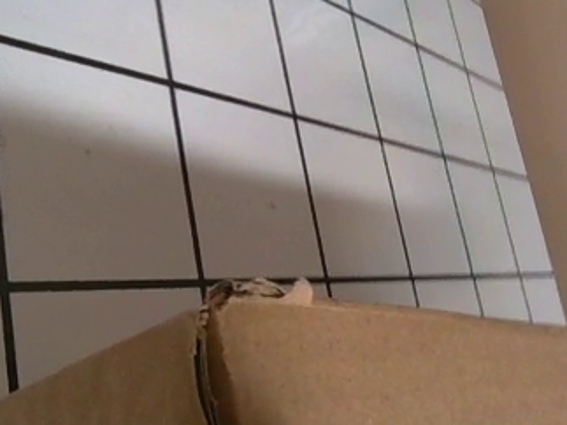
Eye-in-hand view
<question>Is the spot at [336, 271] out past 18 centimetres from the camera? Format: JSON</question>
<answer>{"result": true}</answer>
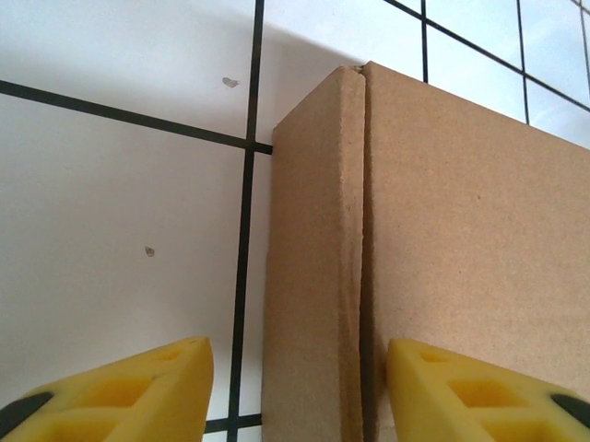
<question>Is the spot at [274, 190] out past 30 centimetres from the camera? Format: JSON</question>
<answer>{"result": false}</answer>
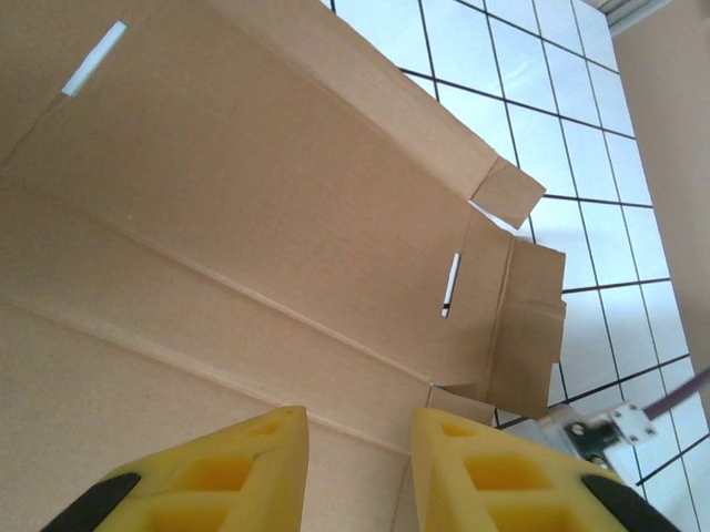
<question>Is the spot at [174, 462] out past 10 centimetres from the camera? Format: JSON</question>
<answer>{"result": false}</answer>
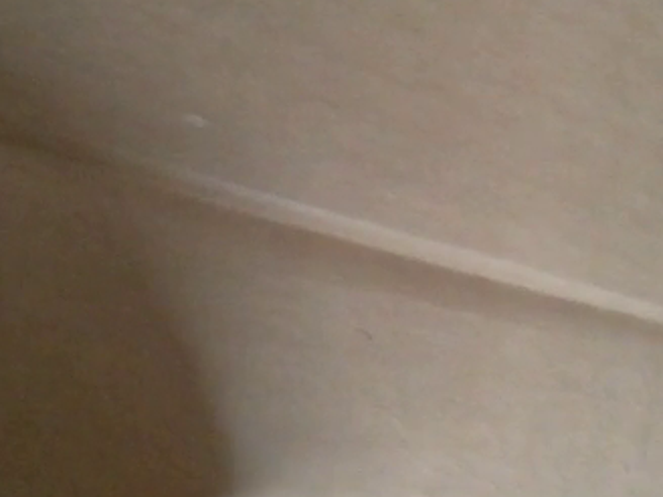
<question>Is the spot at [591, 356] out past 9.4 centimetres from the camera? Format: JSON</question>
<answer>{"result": true}</answer>
